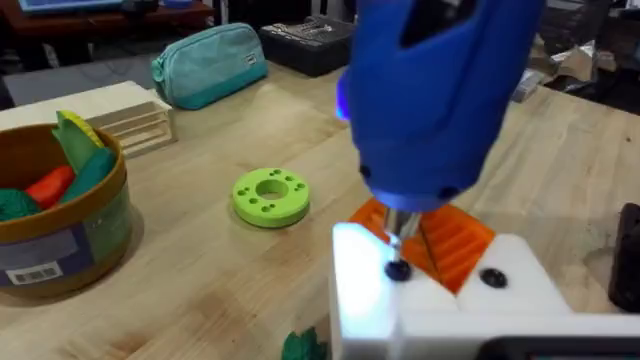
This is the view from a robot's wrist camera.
pixel (192, 132) depth (from camera):
53.4 centimetres.
pixel (493, 111) depth (from camera):
8.7 centimetres.
pixel (297, 68) depth (from camera):
74.8 centimetres.
pixel (520, 229) depth (from camera):
43.5 centimetres.
pixel (465, 57) depth (from camera):
7.9 centimetres.
